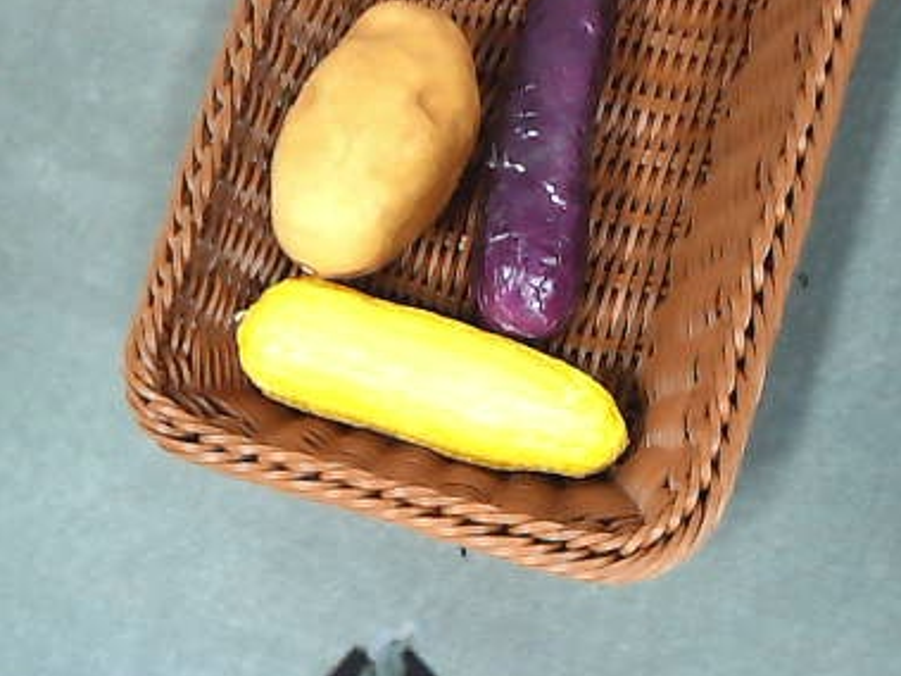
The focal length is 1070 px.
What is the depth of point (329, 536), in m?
0.389
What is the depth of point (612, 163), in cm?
38.0
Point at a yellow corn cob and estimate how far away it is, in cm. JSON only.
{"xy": [419, 377], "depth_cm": 33.6}
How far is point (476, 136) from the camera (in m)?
0.355
